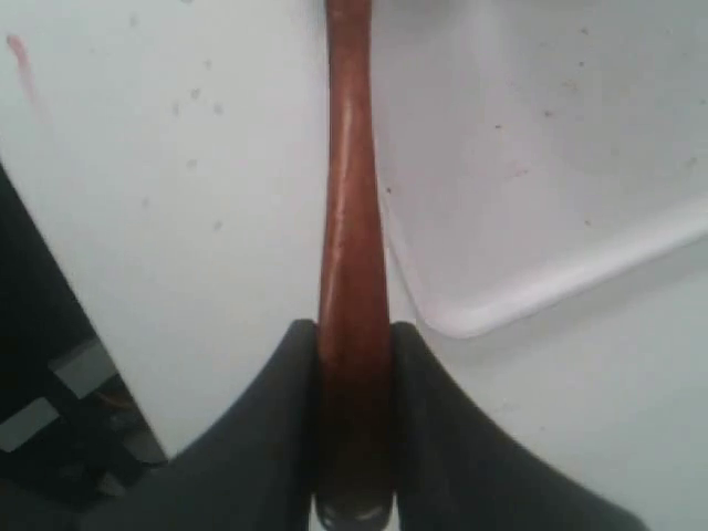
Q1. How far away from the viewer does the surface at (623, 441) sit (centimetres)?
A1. 33.5 cm

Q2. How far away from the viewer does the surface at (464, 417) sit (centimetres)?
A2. 7.9 cm

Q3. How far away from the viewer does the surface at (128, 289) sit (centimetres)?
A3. 27.0 cm

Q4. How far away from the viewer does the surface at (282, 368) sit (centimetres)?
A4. 9.5 cm

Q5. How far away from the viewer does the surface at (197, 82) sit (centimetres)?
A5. 26.1 cm

